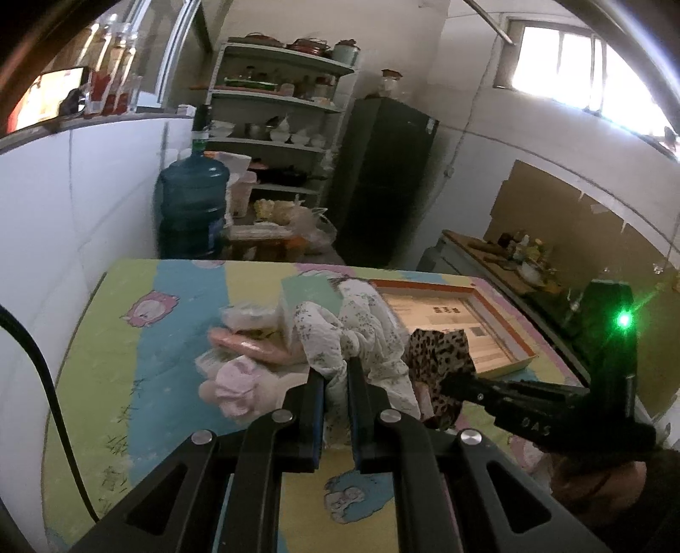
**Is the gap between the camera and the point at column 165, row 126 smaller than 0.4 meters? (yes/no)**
No.

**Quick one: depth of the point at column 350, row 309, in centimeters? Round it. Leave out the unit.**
15

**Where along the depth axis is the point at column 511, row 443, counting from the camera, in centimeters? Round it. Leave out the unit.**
26

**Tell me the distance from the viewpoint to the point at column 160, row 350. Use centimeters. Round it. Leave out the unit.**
26

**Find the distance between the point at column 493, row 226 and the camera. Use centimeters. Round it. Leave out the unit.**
155

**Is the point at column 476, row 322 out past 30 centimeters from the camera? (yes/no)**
Yes.

